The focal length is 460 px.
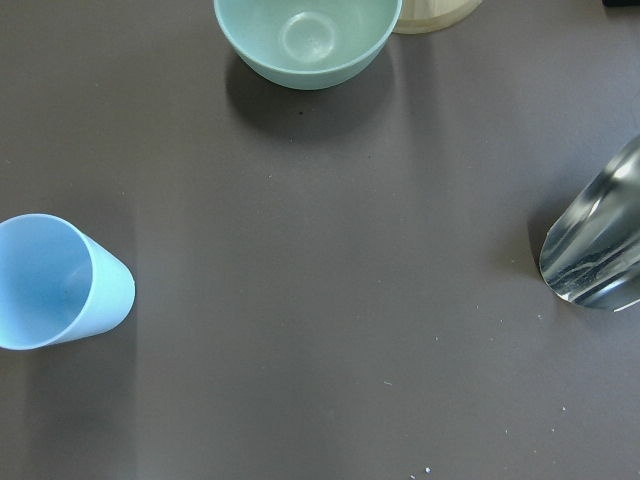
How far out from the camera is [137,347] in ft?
1.08

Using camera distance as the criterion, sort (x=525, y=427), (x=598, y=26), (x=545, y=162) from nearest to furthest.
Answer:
1. (x=525, y=427)
2. (x=545, y=162)
3. (x=598, y=26)

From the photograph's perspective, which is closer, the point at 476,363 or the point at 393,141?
the point at 476,363

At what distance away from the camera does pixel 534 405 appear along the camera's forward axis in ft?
1.04

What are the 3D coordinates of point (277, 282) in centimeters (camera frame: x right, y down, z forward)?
(-3.2, 3.2, 33.8)

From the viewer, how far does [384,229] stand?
34.6cm

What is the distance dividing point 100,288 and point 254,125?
0.560 feet

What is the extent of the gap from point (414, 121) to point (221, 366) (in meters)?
0.24

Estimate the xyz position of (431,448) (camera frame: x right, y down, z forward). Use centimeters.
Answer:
(7.4, 14.2, 31.1)

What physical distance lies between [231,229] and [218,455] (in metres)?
0.16

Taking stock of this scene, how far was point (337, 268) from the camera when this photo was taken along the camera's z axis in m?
0.34

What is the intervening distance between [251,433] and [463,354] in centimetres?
15.6

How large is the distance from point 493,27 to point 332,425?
0.34 meters

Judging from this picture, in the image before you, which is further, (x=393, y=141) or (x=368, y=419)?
(x=393, y=141)

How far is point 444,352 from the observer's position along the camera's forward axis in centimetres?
32.5

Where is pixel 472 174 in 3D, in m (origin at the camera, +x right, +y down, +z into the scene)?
(0.116, -0.049, 0.355)

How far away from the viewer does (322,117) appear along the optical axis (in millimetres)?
367

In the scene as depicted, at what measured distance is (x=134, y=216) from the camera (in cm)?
35.1

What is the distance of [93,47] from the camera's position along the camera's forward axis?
0.38 metres

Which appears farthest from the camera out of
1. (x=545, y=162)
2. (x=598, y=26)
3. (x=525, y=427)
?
(x=598, y=26)

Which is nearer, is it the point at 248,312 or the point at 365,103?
the point at 248,312

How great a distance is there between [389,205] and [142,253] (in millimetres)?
188

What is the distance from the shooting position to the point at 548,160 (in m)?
0.36
